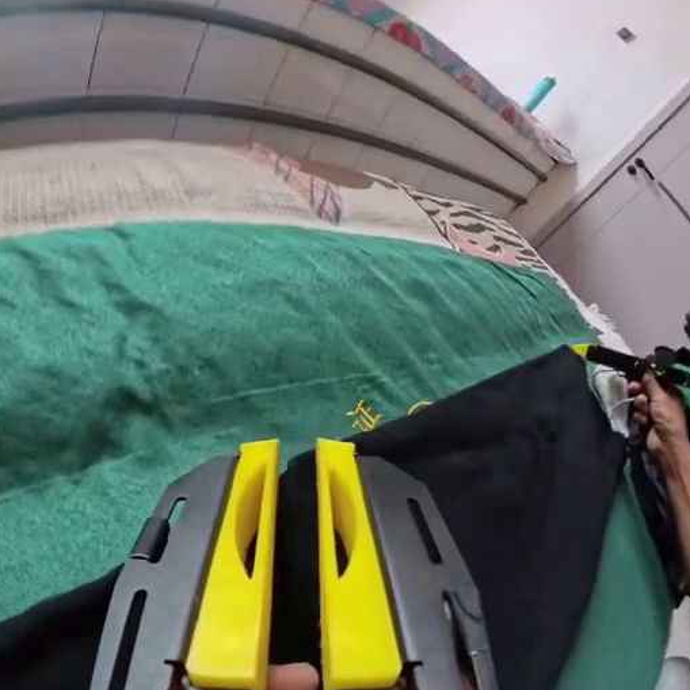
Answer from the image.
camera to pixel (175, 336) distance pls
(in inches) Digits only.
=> 14.2
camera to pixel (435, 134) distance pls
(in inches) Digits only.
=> 79.8
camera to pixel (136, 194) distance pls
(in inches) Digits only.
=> 20.3
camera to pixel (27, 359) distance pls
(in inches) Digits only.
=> 10.5
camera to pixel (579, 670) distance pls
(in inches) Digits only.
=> 14.9
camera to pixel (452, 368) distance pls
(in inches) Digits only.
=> 24.0
